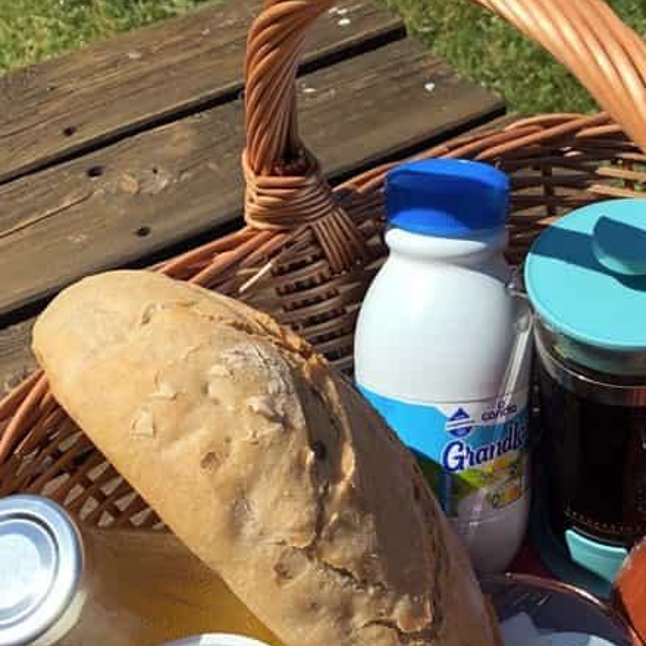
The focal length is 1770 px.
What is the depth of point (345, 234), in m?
0.780
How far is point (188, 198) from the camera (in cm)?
98.1
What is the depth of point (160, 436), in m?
0.582
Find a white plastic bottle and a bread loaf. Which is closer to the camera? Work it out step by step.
White plastic bottle: at (452, 348), depth ~ 71.3 cm
Bread loaf: at (287, 498), depth ~ 58.7 cm
Comparison: 58.7 < 71.3
Closer: bread loaf
